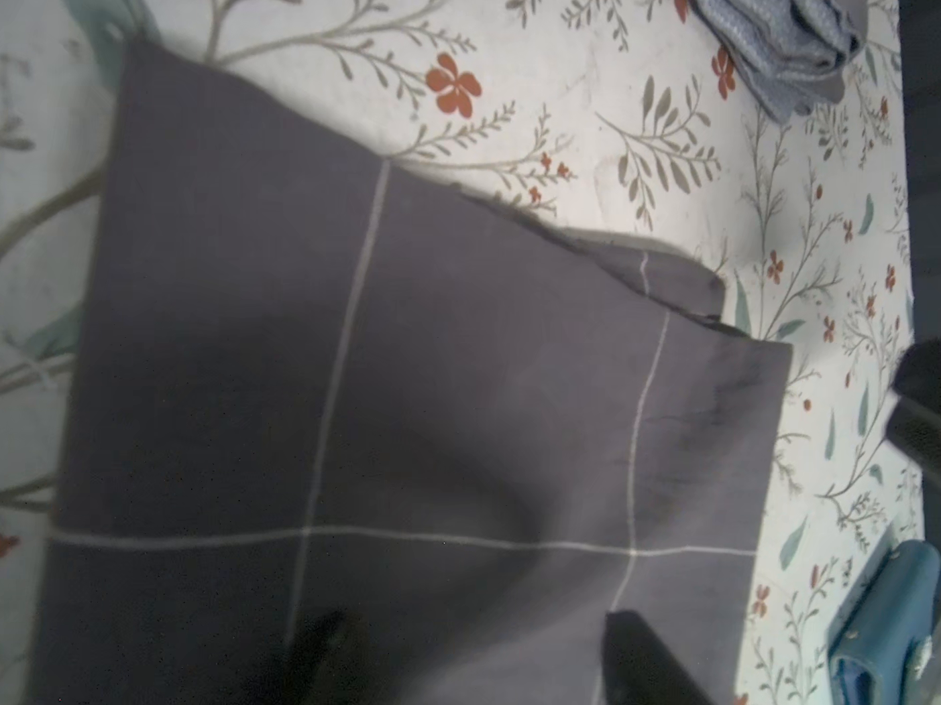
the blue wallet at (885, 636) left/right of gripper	Right.
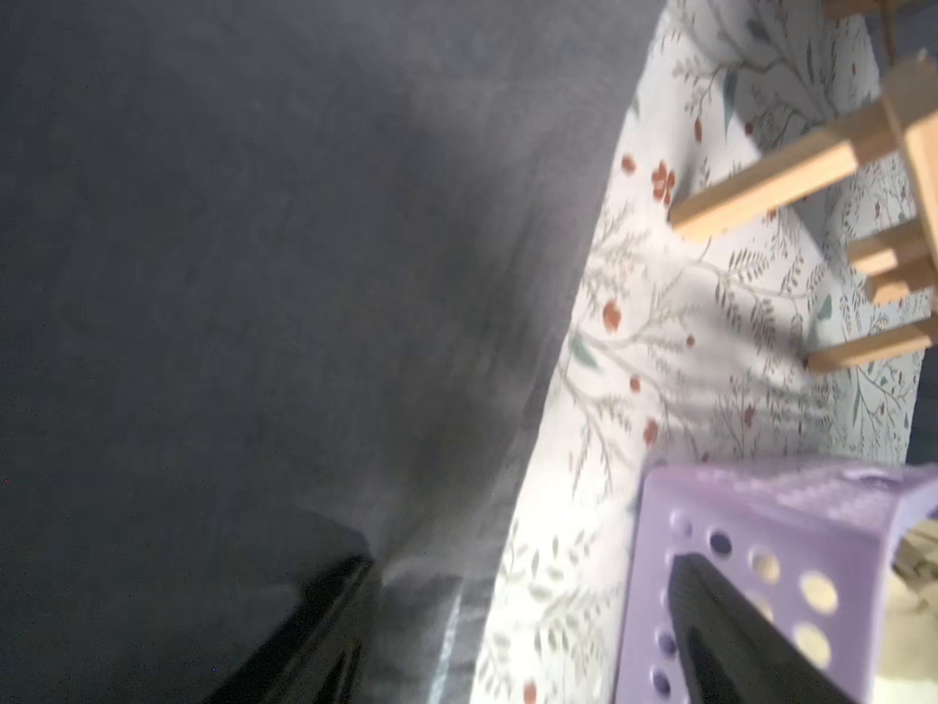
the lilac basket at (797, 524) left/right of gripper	Right.
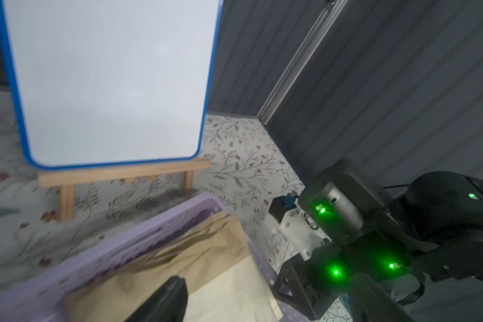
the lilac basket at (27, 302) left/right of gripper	Left.
